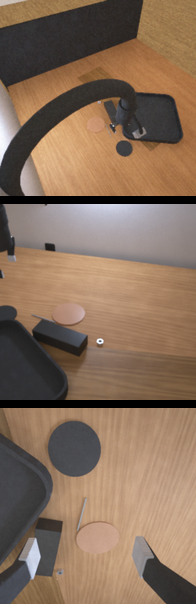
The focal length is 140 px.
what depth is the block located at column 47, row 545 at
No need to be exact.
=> It's 275 millimetres away.
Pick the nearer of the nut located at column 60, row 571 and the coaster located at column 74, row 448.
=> Should be the coaster.
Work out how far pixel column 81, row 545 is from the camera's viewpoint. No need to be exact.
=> 337 millimetres from the camera.
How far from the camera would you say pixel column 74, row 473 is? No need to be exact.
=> 242 millimetres from the camera.
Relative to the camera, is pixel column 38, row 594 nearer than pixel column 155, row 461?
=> No.
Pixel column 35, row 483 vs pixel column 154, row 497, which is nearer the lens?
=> Pixel column 35, row 483, by the look of it.
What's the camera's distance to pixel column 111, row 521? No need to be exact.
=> Looks like 315 millimetres.
